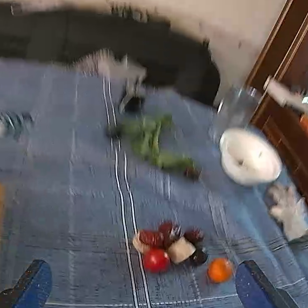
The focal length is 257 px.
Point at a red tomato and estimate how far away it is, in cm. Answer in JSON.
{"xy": [156, 260], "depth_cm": 28.8}
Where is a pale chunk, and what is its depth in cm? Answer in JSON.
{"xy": [181, 250], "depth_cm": 30.8}
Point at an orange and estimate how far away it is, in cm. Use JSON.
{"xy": [219, 270], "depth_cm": 30.9}
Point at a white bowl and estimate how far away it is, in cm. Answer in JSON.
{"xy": [250, 157], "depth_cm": 54.8}
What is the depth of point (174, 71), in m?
1.279
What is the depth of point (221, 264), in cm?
31.4
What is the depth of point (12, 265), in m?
0.243
